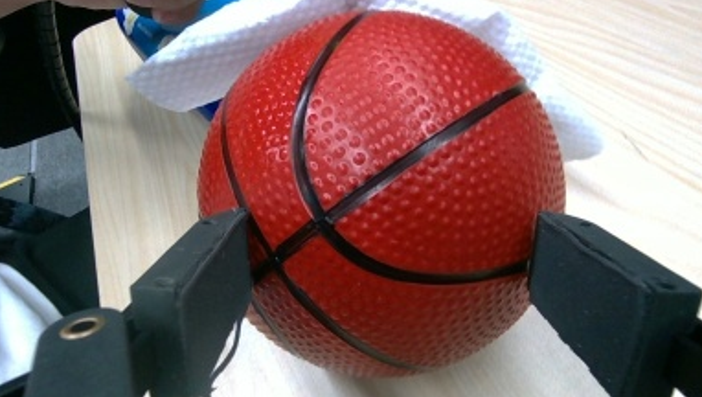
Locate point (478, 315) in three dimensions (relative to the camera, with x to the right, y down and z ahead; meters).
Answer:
(0.030, 0.028, 0.094)

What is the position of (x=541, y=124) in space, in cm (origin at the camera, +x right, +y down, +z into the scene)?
(4.7, -1.9, 9.9)

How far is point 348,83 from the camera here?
88 mm

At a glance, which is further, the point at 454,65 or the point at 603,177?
the point at 603,177

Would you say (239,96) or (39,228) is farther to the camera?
(39,228)

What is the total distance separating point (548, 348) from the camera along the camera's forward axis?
0.534ft

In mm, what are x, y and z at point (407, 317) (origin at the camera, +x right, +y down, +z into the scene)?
(13, 26, 88)

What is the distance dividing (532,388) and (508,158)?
11.3cm

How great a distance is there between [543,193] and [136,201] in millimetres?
249

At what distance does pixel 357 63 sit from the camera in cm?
9.0

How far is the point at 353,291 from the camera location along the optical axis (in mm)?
86

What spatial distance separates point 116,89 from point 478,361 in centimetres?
36.6

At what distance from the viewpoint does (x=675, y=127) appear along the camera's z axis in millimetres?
223

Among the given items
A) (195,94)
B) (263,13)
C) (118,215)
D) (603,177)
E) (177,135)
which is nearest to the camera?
(263,13)

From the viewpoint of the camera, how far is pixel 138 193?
0.266 meters

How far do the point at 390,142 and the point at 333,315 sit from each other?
0.131 feet

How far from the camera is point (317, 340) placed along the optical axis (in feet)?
0.312

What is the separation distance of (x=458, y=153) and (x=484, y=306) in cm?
3.7

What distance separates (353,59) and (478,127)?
0.103 feet

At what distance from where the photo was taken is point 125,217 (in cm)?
25.4

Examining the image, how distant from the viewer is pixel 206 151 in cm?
10.6

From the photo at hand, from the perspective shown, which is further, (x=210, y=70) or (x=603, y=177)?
(x=603, y=177)

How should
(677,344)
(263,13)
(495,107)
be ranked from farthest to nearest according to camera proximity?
(263,13) → (495,107) → (677,344)
